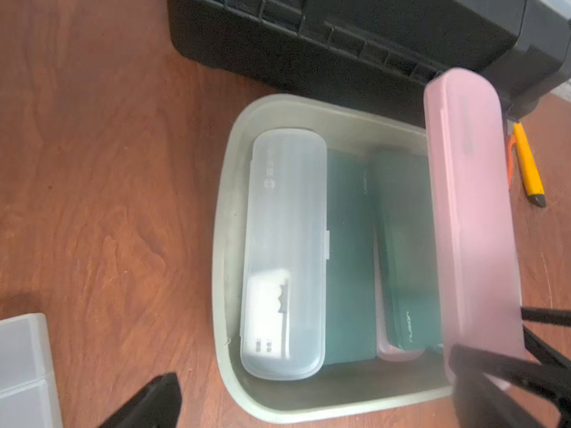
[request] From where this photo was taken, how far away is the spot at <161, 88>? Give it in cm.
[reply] 30.6
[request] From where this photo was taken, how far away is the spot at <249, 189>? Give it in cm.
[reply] 30.4
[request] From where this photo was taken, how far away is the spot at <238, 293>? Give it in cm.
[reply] 28.2
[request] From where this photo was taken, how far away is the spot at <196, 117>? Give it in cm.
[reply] 31.1
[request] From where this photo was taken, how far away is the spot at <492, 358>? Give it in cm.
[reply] 15.1
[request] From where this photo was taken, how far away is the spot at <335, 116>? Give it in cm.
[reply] 29.6
